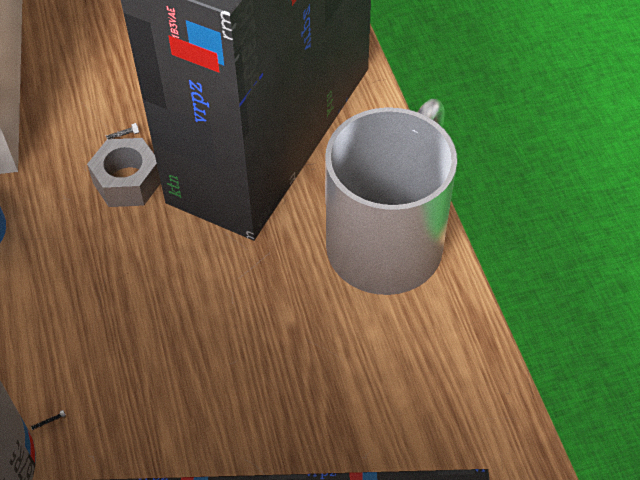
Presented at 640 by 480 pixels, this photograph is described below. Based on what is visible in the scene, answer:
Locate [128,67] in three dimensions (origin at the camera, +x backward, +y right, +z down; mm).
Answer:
(-718, -133, -120)

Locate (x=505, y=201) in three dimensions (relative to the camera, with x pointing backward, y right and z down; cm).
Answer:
(-169.7, 30.4, -6.3)

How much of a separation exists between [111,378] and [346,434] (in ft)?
0.446

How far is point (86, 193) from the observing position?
0.656m

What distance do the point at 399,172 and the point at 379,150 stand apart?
0.023m

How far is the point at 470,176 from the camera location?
5.666 ft

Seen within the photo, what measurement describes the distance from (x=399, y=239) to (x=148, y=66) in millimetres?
163

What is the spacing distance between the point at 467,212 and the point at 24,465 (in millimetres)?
1232

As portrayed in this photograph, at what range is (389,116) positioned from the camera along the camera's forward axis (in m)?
0.583

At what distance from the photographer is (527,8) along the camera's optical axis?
1.955 metres

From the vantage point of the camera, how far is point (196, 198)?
62.7 centimetres

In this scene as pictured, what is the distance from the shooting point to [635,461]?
1.439m

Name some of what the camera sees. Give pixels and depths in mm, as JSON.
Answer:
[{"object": "mug", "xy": [389, 175], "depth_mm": 627}]

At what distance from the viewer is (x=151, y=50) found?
20.94 inches

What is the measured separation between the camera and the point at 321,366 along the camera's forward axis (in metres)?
0.585

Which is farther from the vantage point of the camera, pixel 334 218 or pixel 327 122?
pixel 327 122

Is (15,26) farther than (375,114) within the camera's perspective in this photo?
Yes

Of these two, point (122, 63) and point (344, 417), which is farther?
point (122, 63)
